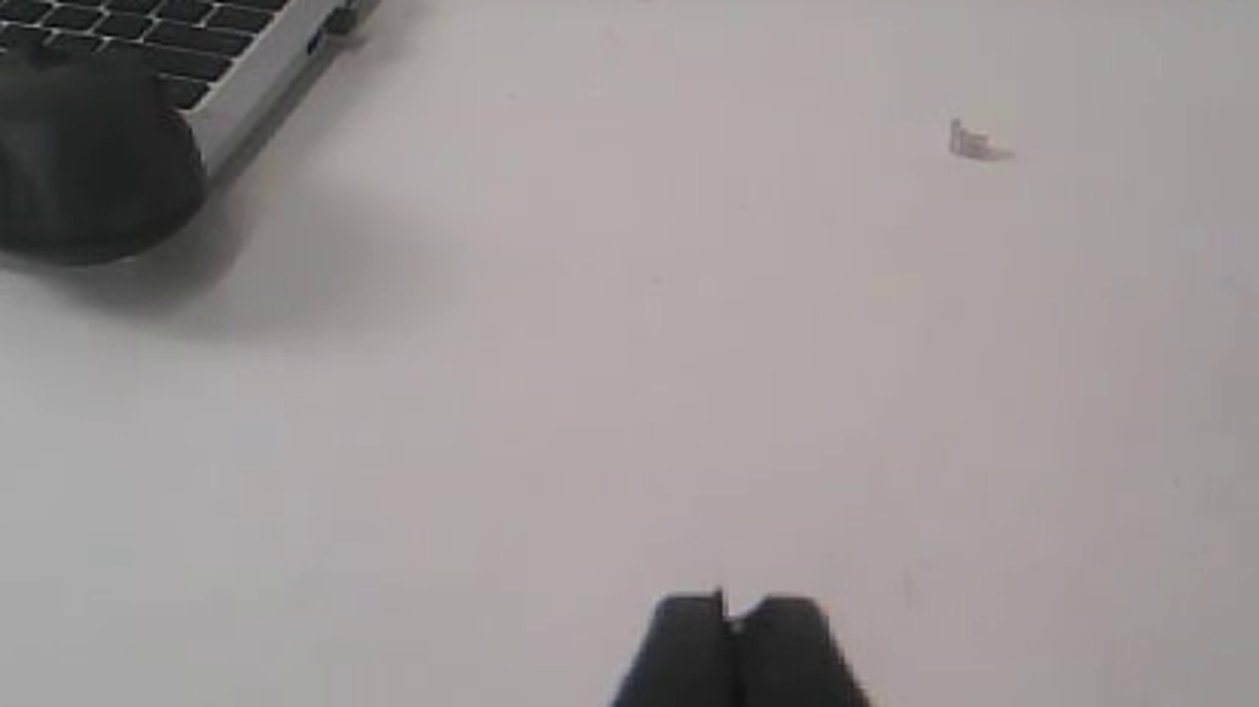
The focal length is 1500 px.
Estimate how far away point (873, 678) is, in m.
0.340
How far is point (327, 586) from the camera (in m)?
0.347
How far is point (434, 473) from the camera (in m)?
0.379
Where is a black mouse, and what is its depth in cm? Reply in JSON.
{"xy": [74, 159], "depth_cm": 40.8}
